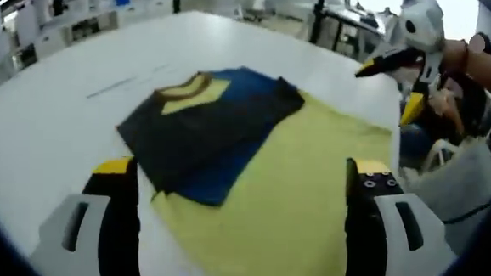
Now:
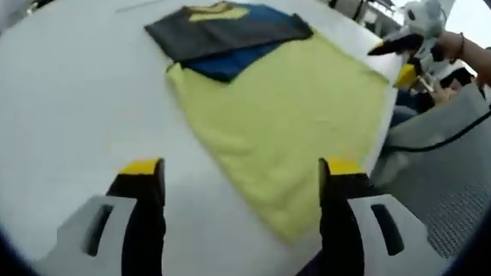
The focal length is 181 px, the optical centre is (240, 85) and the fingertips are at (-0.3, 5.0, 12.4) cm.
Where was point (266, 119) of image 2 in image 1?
[266, 239]
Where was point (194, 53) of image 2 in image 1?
[175, 168]
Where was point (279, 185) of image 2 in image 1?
out of view
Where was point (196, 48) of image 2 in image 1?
[177, 160]
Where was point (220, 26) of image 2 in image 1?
[199, 119]
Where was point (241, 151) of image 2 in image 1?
out of view
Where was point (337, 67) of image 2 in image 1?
[335, 140]
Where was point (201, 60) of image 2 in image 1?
[186, 177]
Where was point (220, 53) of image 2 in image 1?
[205, 161]
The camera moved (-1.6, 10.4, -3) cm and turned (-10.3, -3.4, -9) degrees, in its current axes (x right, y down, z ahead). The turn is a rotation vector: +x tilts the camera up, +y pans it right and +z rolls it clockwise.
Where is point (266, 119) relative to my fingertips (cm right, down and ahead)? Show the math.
Same point in image 1: (266, 239)
Lens distortion: too large to triangulate
Depth by eye ~ 19.5 cm
Right of the camera = (x - centre x) * depth / focal length = (266 - 240) * 19.5 / 181 = 2.8 cm
Down from the camera = (y - centre y) * depth / focal length = (119 - 85) * 19.5 / 181 = 3.7 cm
From the fingertips = (right, down, depth) - fingertips = (2.8, 3.7, 19.5) - (-0.3, 5.0, 12.4) = (3.1, -1.3, 7.1) cm
Would closing now pinch that exact spot? no
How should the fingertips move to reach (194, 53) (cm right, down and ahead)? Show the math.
Same point in image 1: (175, 168)
Lens distortion: too large to triangulate
Depth by eye ~ 25.1 cm
Right of the camera ~ -6.6 cm
Down from the camera ~ -4.6 cm
From the fingertips = (right, down, depth) - fingertips = (-6.6, -4.6, 25.1) - (-0.3, 5.0, 12.4) = (-6.3, -9.6, 12.7) cm
Would closing now pinch that exact spot? no
